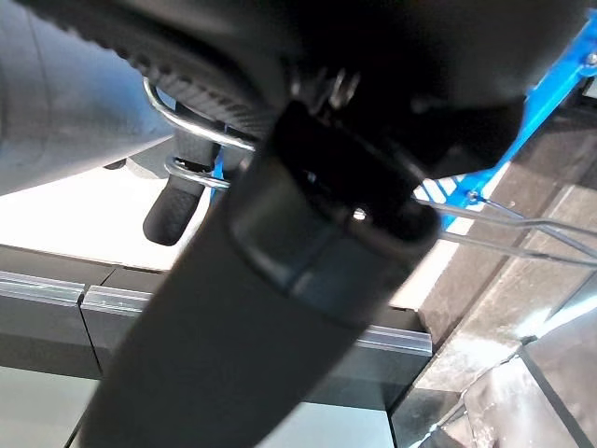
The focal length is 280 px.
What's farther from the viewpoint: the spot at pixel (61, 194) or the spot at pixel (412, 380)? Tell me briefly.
The spot at pixel (412, 380).
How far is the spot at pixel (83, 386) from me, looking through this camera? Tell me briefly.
27.7 in from the camera.
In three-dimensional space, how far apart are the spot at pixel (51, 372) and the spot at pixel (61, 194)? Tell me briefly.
Around 19.1 in, point to point.
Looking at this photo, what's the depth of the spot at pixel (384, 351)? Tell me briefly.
It's about 25.5 in away.
